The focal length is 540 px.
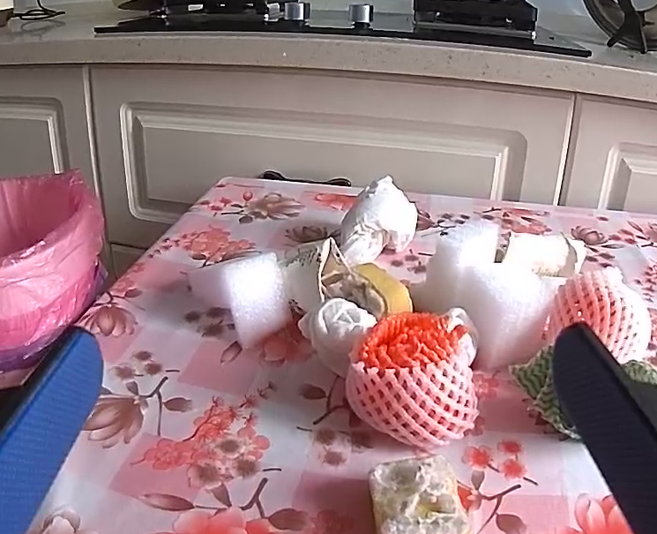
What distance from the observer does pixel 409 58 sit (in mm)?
651

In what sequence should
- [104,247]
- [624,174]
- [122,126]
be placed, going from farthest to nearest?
[104,247] > [122,126] > [624,174]

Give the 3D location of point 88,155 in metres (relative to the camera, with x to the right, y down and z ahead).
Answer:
(-0.414, -0.180, 0.860)

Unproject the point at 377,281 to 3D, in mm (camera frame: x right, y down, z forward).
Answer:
(39, 12, 438)

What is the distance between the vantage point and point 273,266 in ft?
1.520

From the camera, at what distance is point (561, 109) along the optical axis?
0.665 m

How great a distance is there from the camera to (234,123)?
77.4 centimetres

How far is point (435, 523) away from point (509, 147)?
56.3cm

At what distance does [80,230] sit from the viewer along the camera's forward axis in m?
0.464

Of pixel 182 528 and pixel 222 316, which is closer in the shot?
pixel 182 528

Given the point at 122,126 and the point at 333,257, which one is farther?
the point at 122,126

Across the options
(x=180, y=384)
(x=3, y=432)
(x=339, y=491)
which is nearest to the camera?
(x=3, y=432)

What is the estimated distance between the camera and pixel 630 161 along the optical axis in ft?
2.226

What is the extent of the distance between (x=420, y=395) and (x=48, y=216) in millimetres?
457

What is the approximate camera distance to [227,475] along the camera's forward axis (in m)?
0.334

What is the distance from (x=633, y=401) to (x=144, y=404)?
0.363 meters

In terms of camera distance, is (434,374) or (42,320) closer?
(434,374)

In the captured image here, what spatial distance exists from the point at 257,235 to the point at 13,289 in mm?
293

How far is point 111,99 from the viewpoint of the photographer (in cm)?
79.7

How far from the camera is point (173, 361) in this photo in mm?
429

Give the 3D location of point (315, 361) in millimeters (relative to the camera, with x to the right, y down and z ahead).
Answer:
(-11, 77, 437)

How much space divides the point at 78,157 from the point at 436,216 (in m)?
0.615

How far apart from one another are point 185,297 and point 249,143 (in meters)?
0.350
